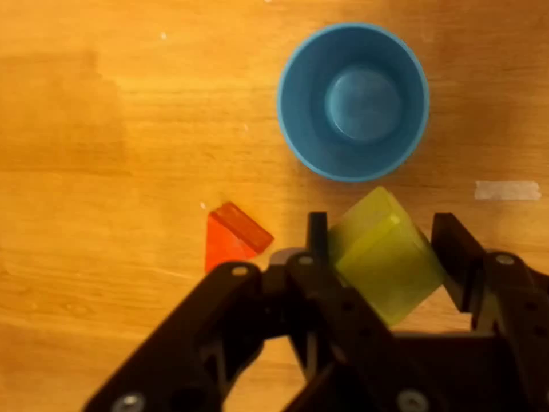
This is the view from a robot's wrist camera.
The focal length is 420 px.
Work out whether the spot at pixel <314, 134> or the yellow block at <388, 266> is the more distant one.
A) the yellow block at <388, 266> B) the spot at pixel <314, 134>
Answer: B
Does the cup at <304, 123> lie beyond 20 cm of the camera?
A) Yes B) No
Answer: A
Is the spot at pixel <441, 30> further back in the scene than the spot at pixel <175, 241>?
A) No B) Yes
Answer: A
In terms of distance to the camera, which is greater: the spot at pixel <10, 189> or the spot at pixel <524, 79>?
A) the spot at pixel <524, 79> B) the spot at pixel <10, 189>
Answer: B
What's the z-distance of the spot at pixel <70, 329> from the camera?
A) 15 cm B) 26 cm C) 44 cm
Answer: C
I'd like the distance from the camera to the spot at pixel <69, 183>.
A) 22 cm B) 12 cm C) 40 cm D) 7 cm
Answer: C
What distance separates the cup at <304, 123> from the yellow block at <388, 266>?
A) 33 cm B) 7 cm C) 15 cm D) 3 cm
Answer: C
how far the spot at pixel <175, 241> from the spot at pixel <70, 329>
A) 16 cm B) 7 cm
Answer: A
